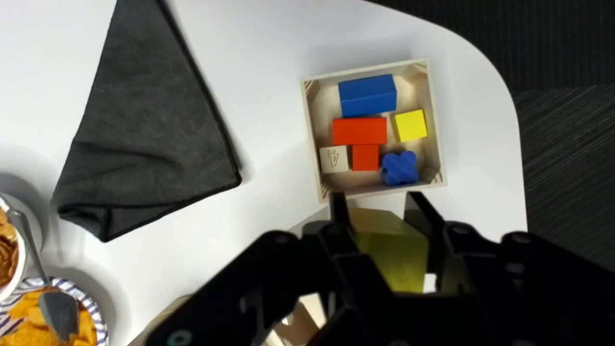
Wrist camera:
By my estimate, the small yellow cube near 411,126 is 0.387 meters from the camera.
Looking at point 542,228 and point 36,106, the one further back is point 542,228.
Comparing point 491,243 with point 158,115, the object at greater depth is point 158,115.
